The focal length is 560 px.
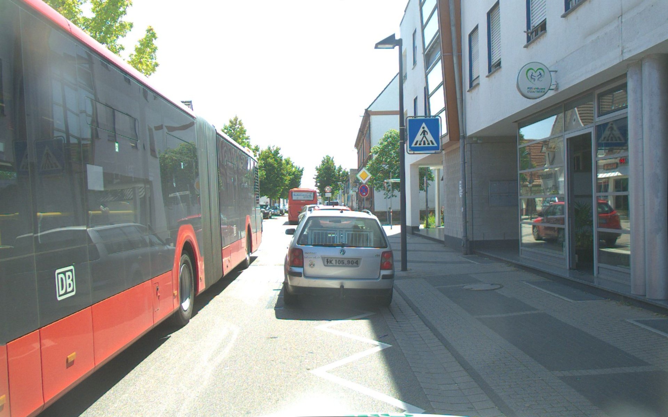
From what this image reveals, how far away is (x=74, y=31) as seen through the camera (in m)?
4.23

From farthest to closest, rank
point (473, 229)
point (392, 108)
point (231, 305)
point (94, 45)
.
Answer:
point (392, 108), point (473, 229), point (231, 305), point (94, 45)

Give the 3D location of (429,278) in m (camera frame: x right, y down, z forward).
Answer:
(1.90, 1.48, 11.90)

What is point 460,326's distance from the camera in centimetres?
716

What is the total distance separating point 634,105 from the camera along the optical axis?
7.63 meters

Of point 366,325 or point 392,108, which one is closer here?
point 366,325

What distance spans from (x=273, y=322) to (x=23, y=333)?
14.7 feet

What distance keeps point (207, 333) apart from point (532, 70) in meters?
6.74

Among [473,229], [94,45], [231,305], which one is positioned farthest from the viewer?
[473,229]

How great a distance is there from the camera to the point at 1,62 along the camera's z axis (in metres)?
3.58

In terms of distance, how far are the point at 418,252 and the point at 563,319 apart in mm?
9998

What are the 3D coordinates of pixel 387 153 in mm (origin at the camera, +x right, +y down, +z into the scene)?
(3660, -3808, 43115)

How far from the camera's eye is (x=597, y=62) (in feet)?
27.3

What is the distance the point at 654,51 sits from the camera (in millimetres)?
7110

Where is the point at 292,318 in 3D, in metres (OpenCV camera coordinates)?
(-0.66, 1.50, 7.82)

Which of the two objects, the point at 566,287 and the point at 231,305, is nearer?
the point at 231,305

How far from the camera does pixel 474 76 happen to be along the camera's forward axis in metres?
15.3

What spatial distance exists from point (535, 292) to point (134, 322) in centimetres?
643

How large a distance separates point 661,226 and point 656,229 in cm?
7

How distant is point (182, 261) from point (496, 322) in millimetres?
4071

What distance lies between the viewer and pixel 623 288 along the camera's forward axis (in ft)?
26.9

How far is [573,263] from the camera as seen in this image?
10511 mm
